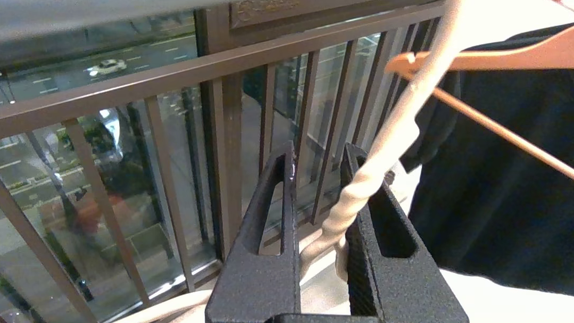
**Question:** Depth to the surface at (462, 211), please.
**Answer:** That's 66.0 centimeters.

**Question:** Depth to the surface at (272, 136), please.
**Answer:** That's 87.3 centimeters.

**Question:** Depth to the surface at (223, 241), please.
**Answer:** That's 97.7 centimeters.

**Question:** Depth to the surface at (313, 225), please.
**Answer:** That's 128.7 centimeters.

